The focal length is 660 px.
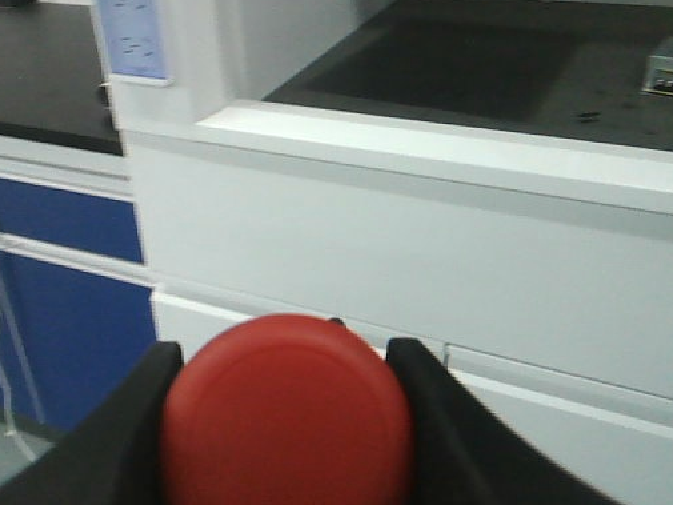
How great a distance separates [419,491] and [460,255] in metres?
0.540

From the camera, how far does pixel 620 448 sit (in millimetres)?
676

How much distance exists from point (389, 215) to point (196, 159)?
0.691 feet

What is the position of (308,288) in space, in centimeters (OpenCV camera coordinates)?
(-3.0, 3.9, 71.7)

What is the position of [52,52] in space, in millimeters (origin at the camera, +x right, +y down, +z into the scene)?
(-513, -362, 1151)

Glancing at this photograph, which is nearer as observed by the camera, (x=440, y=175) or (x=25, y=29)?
(x=440, y=175)

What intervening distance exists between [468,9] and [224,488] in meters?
1.054

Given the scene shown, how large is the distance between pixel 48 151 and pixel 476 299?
0.632 metres

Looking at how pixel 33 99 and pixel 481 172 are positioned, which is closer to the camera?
pixel 481 172

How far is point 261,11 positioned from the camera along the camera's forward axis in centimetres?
70.4

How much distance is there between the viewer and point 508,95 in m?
0.709

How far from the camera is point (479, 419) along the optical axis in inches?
3.60

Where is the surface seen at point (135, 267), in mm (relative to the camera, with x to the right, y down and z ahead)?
(-308, 23, 995)

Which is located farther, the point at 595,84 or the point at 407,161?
the point at 595,84

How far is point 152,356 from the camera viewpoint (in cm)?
10.7

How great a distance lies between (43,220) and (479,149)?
2.412ft

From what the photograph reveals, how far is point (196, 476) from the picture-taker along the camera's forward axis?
0.092 meters

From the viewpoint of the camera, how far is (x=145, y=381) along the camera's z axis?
0.099m

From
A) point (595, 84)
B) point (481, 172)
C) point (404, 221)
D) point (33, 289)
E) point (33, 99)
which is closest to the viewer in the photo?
point (481, 172)

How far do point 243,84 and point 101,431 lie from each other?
64.3 centimetres

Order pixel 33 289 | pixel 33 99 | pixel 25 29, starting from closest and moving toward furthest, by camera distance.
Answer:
pixel 33 99 < pixel 33 289 < pixel 25 29

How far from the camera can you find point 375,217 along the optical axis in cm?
63.8

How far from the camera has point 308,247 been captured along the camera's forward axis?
27.04 inches
